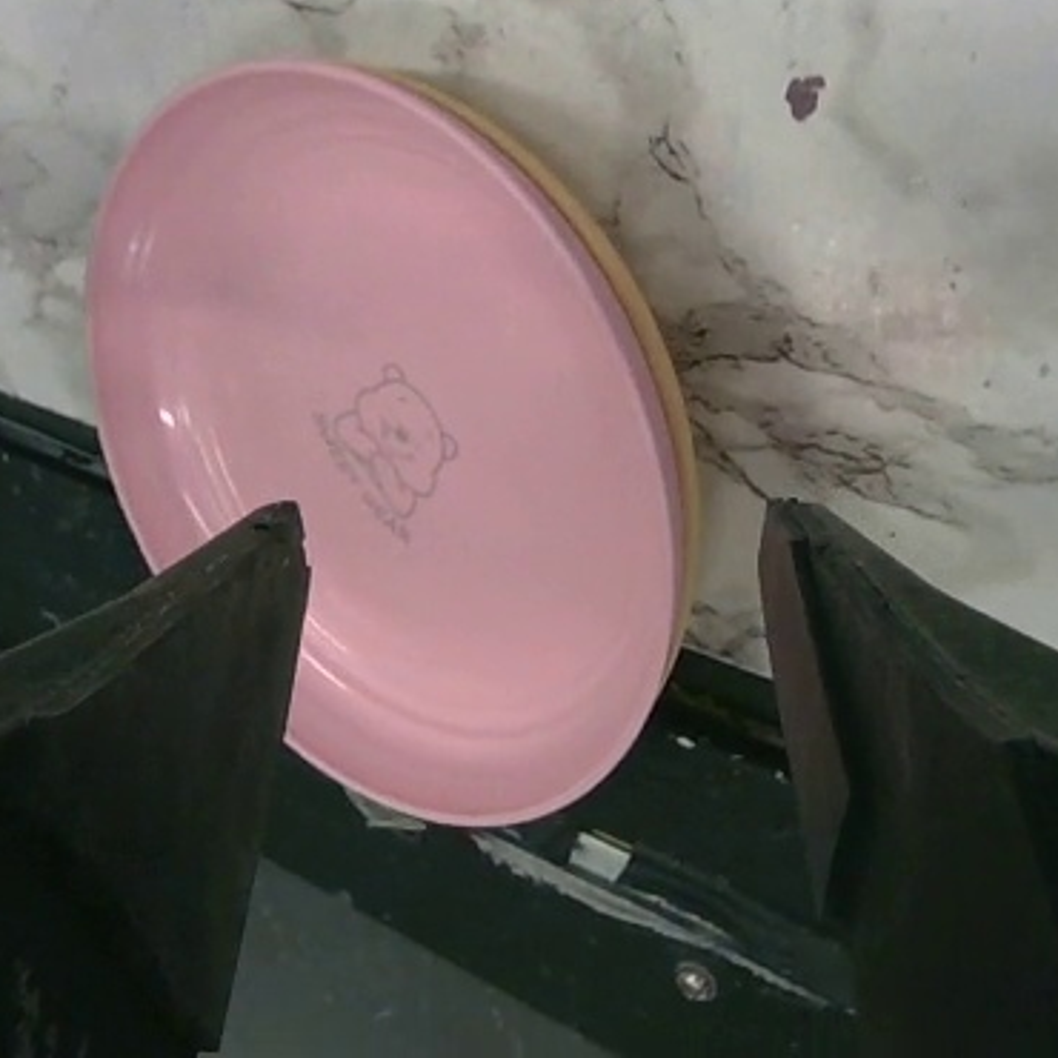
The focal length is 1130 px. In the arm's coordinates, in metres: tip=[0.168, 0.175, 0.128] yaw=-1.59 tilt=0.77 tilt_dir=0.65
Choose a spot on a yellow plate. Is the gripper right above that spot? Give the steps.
Yellow plate: at (464, 112)
Spot straight below the gripper: (833, 336)
Error right in the picture: about -0.072 m
Error up in the picture: about 0.048 m
Picture right, in the arm's axes = (cos(yaw), sin(yaw)) = (cos(-1.59), sin(-1.59)) = (-0.019, -1.000)
Picture up, in the arm's axes = (-sin(yaw), cos(yaw)) = (1.000, -0.019)
Move = error right * picture right + error up * picture up = -0.072 * (-0.019, -1.000) + 0.048 * (1.000, -0.019) = (0.049, 0.071) m
New position = tip + move = (0.168, 0.175) + (0.049, 0.071) = (0.217, 0.246) m
Distance to move = sqrt(0.049^2 + 0.071^2) = 0.086 m
Lined up (within 0.02 m)? 0.086 >= 0.02, so no
